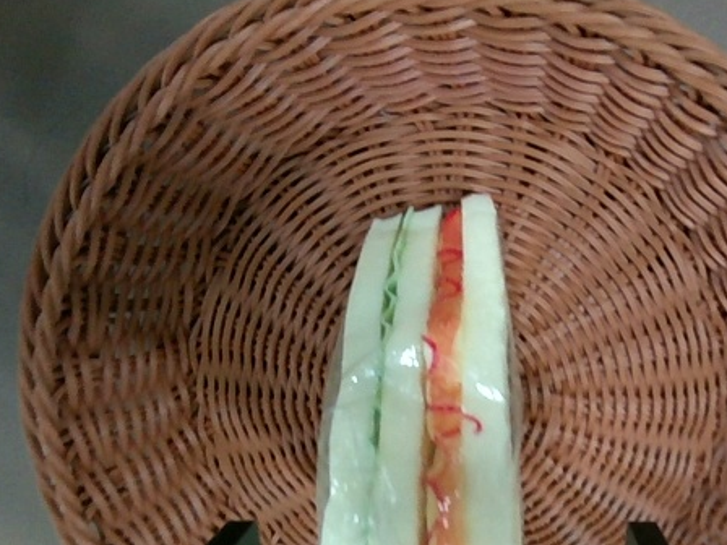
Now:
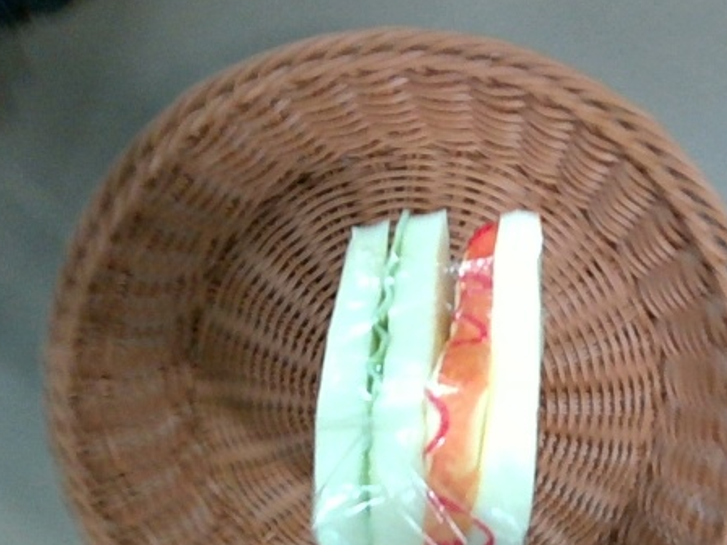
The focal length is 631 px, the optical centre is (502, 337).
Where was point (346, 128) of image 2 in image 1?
[390, 77]
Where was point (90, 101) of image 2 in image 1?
[79, 27]
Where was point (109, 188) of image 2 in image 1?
[106, 131]
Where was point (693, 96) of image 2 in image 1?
out of view
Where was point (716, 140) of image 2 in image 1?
out of view
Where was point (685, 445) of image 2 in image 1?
out of view
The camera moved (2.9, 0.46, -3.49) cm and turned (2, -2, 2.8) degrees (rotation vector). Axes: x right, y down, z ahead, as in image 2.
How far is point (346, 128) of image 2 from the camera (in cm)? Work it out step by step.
In image 1: (390, 77)
Lens distortion: small
With the camera's turn undone = (390, 77) rotated by (-2, 2, -2.8) degrees = (402, 109)
Parallax in x = 402 - 346 = 56 px
Pixels from centre = 402 - 502 = -100 px
Depth = (focal length * move right - pixels from centre * move ahead) / parallax = (631 * 2.9 - (-100) * (-3.49)) / 56 = (1829.9 - 349) / 56 = 1480.9 / 56 = 26.4 cm
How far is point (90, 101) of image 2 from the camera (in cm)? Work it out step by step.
In image 1: (79, 27)
Lens distortion: small
With the camera's turn undone = (79, 27) rotated by (-2, 2, -2.8) degrees = (103, 80)
Parallax in y = 80 - 101 = -21 px
Pixels from centre = 80 - 337 = -257 px
Depth = (focal length * move down - pixels from centre * move ahead) / parallax = (631 * 0.46 - (-257) * (-3.49)) / (-21) = (290.26 - 896.93) / (-21) = -606.67 / (-21) = 28.9 cm
